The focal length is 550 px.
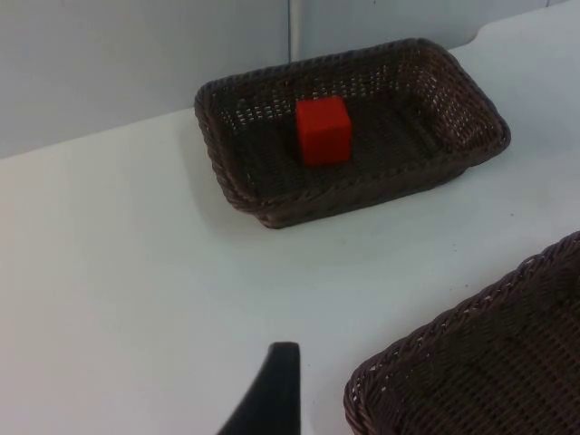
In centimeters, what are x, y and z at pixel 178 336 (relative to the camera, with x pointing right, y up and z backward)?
(-10.4, -9.8, -50.1)

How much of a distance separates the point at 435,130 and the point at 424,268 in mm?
177

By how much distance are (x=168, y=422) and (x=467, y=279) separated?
0.982ft

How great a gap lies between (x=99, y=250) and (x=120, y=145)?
14.8cm

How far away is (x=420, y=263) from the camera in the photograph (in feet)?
1.79

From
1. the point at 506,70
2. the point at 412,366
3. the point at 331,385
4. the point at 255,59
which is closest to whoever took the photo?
the point at 412,366

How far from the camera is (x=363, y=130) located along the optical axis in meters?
0.63

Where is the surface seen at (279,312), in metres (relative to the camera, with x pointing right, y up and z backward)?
(-0.013, -0.078, -0.514)

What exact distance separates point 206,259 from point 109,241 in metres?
0.10

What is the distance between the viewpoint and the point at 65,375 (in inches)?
18.89

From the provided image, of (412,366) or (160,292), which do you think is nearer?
(412,366)

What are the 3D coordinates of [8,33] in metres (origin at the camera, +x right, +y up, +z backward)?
(-0.271, 0.185, -0.533)

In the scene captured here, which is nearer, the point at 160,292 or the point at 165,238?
the point at 160,292

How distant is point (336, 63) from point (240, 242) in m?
0.23

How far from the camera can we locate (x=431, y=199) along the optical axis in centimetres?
59.2

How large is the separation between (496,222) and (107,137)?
44.4 cm

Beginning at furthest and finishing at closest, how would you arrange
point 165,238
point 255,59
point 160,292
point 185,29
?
point 255,59
point 185,29
point 165,238
point 160,292

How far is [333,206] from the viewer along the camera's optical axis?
1.817ft

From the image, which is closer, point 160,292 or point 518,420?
point 518,420

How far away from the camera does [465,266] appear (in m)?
0.54

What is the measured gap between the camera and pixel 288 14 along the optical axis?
642mm

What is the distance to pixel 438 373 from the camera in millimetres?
457

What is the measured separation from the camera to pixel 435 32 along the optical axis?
753 mm
